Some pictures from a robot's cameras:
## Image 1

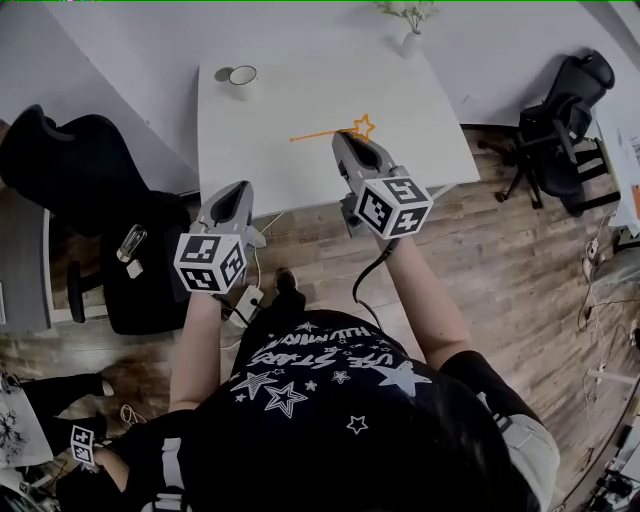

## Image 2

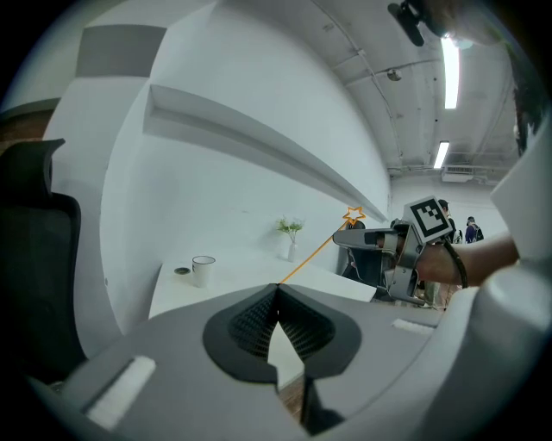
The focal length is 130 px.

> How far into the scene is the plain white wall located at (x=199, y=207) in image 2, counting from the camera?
approx. 56.2 centimetres
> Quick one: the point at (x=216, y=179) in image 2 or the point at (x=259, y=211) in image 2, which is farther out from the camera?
the point at (x=259, y=211) in image 2
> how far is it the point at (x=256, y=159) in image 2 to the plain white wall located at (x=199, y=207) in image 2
approx. 42.1 centimetres
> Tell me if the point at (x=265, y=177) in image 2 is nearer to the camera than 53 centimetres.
no
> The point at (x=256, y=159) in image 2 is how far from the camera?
approx. 72.9 centimetres
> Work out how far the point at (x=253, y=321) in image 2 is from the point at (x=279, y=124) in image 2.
approx. 80.2 centimetres
